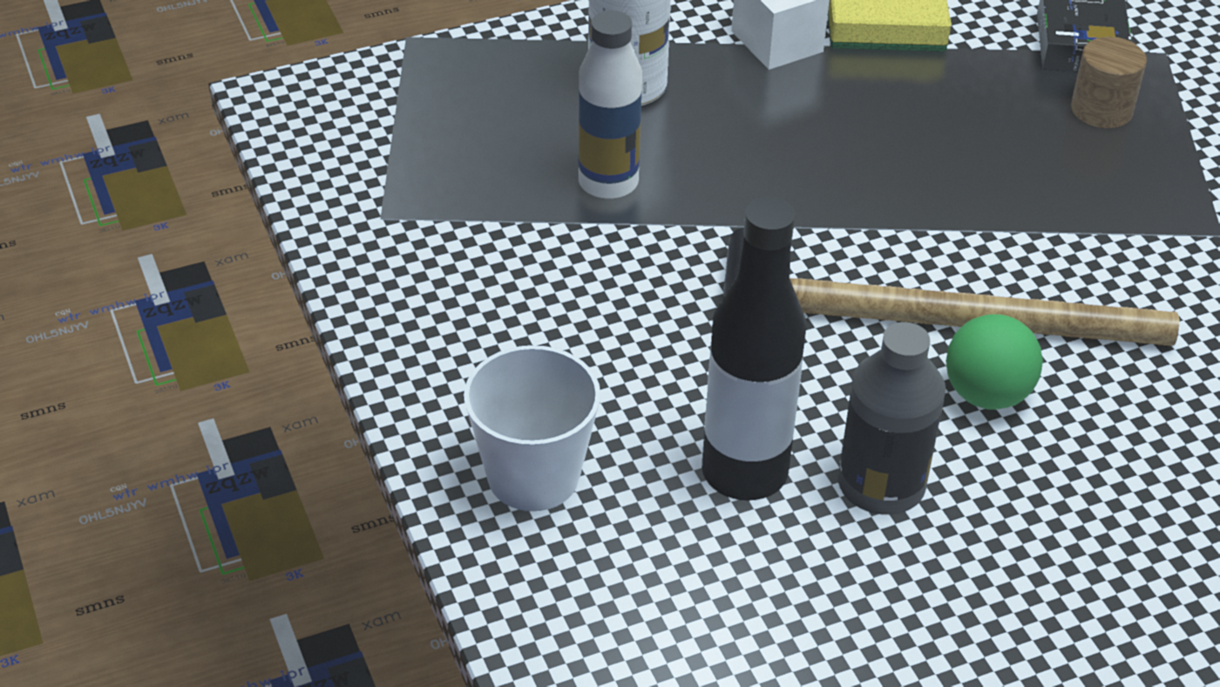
- Euclidean the ball at x=994, y=362–the bottle at x=891, y=424: 0.13 meters
- the ball depth value: 1.35 meters
- the bottle at x=891, y=424 z-depth: 1.27 meters
- camera depth of the cup: 1.35 meters
